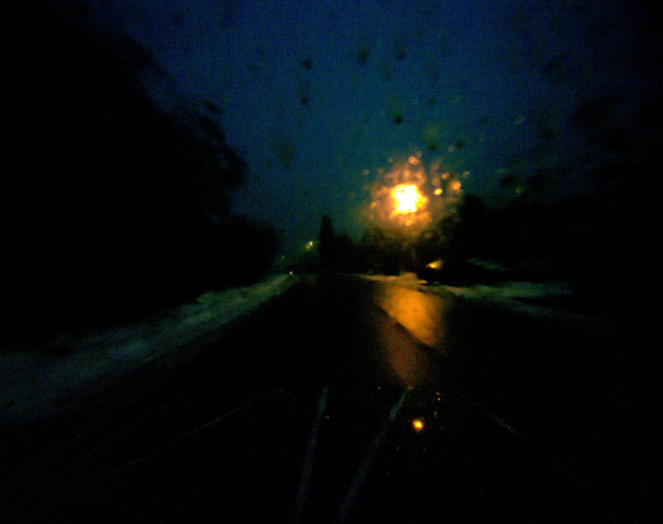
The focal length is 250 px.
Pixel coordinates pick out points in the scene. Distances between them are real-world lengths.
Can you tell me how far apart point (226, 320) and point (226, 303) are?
2.51m

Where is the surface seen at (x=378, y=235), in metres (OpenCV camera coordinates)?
(11.31, -6.30, 59.10)

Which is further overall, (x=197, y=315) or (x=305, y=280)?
(x=305, y=280)

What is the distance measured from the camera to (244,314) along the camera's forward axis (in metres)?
7.58

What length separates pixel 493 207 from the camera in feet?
3.66

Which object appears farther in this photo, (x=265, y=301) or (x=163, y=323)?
(x=265, y=301)

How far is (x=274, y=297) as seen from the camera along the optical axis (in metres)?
11.3

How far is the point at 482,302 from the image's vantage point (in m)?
8.68

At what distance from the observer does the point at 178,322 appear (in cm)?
682

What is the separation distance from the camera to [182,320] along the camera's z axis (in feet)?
22.7

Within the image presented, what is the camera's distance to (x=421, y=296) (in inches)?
432

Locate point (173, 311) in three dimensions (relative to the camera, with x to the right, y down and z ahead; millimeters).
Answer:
(-5156, 1630, 7904)

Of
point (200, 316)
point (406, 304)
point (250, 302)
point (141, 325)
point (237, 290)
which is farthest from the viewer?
point (237, 290)

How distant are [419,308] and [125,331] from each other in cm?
851

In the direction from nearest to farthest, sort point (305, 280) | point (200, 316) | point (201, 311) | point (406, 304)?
point (200, 316)
point (201, 311)
point (406, 304)
point (305, 280)

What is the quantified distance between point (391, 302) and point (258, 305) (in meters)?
5.15

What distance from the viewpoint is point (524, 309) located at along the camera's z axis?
7.54 m

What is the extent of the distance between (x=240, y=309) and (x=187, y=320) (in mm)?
2023

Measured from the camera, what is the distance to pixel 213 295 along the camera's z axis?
10.6 m

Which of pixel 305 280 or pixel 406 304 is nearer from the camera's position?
pixel 406 304

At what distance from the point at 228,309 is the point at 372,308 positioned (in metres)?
5.10

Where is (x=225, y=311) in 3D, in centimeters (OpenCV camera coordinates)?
(-365, 169, 837)

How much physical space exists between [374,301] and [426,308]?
7.38 ft
